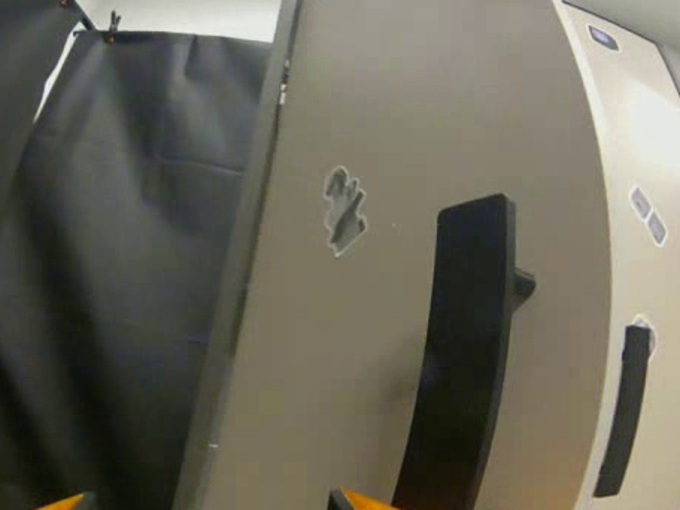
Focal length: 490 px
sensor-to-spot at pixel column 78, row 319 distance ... 0.754 metres
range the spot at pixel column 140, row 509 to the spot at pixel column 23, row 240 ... 0.624 metres
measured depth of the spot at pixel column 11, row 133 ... 0.731 metres
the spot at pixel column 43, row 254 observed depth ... 0.763 metres
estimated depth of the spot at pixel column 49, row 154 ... 0.835 metres
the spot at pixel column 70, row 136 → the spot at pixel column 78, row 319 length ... 0.454 metres
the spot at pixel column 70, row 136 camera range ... 0.867 metres
